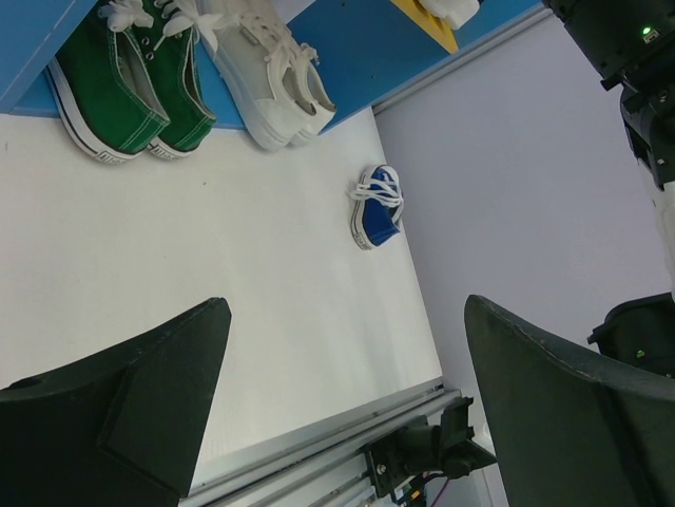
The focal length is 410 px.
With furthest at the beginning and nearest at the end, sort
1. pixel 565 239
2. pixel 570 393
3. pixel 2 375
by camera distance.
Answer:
pixel 565 239 > pixel 2 375 > pixel 570 393

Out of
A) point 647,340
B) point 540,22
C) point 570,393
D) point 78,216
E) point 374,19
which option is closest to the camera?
point 570,393

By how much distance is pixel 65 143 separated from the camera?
359 mm

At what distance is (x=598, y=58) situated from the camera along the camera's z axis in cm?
26.4

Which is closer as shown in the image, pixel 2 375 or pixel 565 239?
pixel 2 375

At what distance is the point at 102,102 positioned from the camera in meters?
0.339

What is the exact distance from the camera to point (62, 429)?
0.209 feet

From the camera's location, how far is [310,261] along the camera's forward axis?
60.4cm

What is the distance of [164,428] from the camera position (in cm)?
9.8

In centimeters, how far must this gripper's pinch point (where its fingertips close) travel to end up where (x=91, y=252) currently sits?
29.3

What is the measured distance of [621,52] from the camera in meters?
0.253

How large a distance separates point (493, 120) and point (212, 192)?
692 millimetres

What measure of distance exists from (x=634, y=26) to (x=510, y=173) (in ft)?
2.196

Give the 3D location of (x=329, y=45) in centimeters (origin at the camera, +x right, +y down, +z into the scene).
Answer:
(-2.3, -35.5, 69.8)

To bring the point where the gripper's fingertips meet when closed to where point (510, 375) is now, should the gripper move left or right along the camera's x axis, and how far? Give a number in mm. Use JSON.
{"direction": "right", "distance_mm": 43}

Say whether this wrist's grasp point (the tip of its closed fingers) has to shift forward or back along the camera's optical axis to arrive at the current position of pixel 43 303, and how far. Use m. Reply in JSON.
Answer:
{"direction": "forward", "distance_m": 0.157}

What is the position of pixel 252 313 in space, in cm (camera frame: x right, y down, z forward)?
(-10.5, 6.8, 47.7)

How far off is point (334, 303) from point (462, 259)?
0.414m

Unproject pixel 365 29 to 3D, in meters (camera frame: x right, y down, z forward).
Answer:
(0.036, -0.365, 0.665)

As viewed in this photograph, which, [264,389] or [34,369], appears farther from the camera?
[264,389]

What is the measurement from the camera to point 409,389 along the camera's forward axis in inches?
28.88

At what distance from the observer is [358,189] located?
2.535 ft

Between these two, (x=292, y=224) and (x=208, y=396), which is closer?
(x=208, y=396)

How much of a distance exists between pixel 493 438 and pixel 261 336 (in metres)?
0.384

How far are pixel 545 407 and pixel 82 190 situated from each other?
0.394m

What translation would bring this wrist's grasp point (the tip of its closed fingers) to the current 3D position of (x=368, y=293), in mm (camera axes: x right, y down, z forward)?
(43, 48, 565)

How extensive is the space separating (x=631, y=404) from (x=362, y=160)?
2.762 feet
